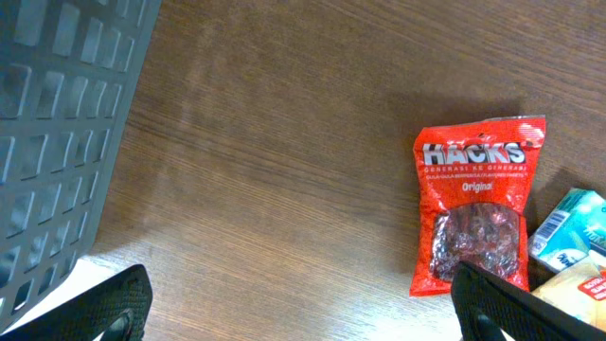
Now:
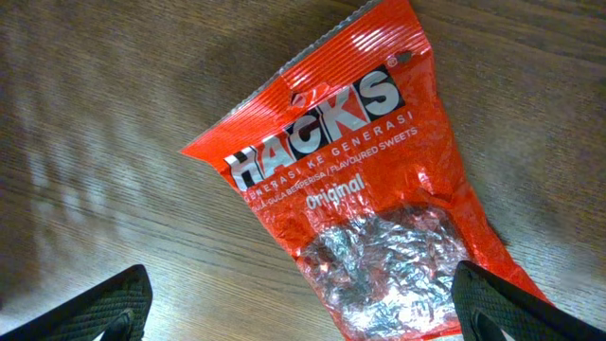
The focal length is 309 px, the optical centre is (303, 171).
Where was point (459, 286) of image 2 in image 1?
on the gripper
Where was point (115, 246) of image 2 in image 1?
[228, 181]
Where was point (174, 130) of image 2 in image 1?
[298, 94]
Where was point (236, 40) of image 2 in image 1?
[347, 47]
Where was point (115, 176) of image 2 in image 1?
[246, 124]
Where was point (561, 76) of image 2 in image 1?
[501, 78]
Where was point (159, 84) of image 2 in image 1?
[296, 67]
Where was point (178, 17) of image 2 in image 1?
[317, 32]
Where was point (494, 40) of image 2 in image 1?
[472, 59]
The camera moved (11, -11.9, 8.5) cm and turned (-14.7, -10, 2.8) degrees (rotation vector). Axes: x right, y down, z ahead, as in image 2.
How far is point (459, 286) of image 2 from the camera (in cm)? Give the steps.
Same point in image 1: it moves with the camera, so can't triangulate
Depth by eye ≈ 9.2 cm
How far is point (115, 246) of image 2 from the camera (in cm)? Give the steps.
Same point in image 1: (228, 181)
Lens distortion: small
With the camera's turn undone = (228, 181) rotated by (14.7, 10, -2.8) degrees = (281, 104)
Parallax in x = 281 - 115 = 166 px
Pixels from centre = 281 - 303 = -22 px
Depth = (focal length × move right - pixels from centre × move ahead) / parallax = (309 × 11 - (-22) × 8.5) / 166 = (3399 - (-187)) / 166 = 3586 / 166 = 21.6 cm
